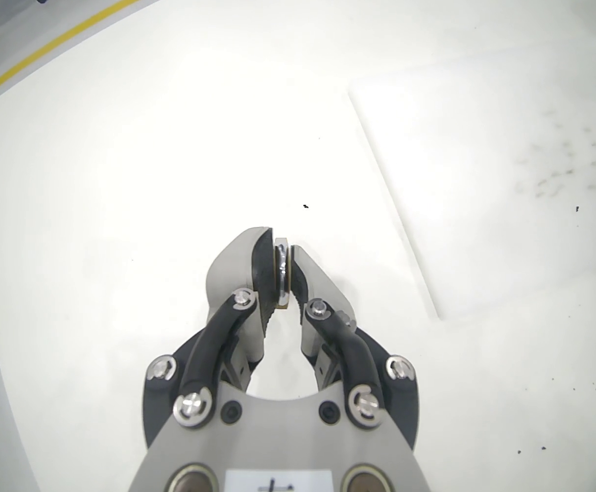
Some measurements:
is the spot at pixel (202, 304) further away than 0.4m from cam

No.

For the spot at pixel (430, 239) and the spot at pixel (456, 24), which is farther from the camera? Reply in plain English.

The spot at pixel (456, 24) is further.

how about the spot at pixel (533, 166), is it farther than 0.3m from the camera

No.

Could you tell me how far apart the spot at pixel (430, 239) and the spot at pixel (533, 166) really are? Reply in plain English.

I'd say 0.106m.

How far off is the spot at pixel (136, 159) from whoever took this picture? Reply in plain English.

Somewhere near 0.199m.

